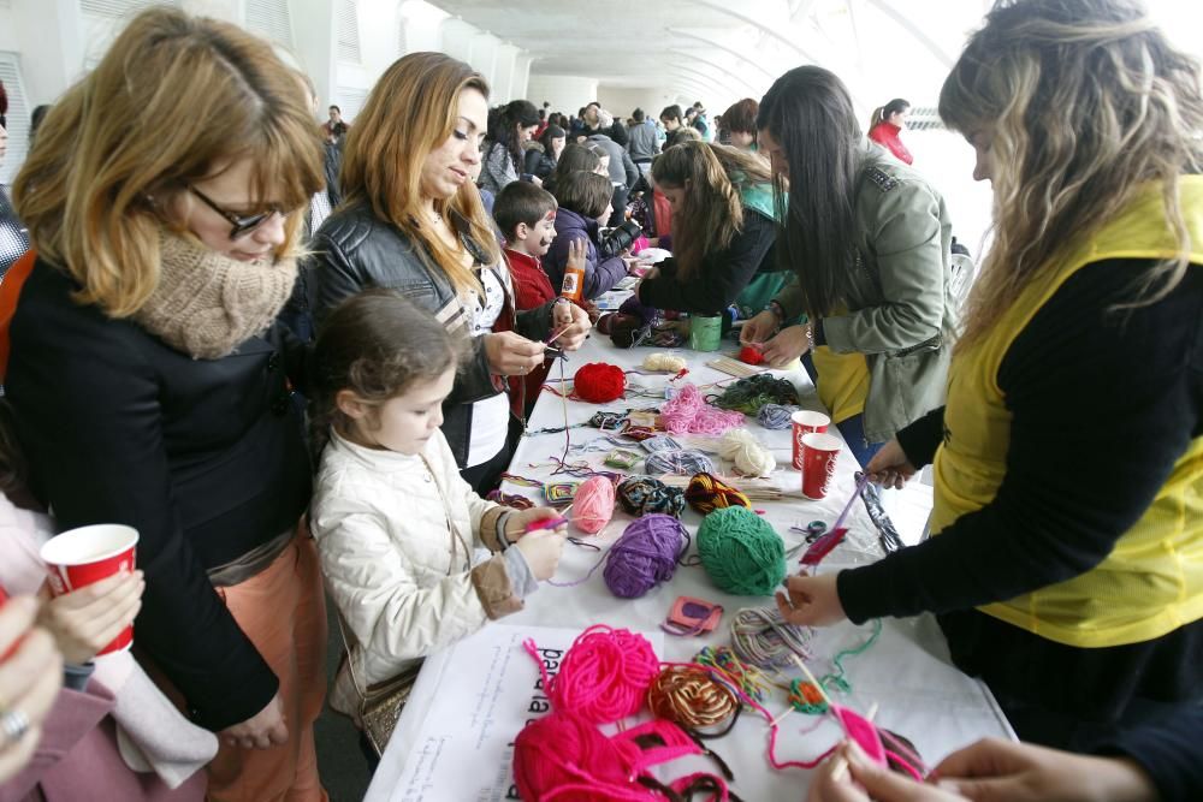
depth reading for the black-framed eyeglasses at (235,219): 87.9 centimeters
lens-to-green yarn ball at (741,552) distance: 111.7 centimeters
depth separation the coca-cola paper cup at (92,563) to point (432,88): 63.1 centimeters
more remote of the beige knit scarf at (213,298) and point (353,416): point (353,416)
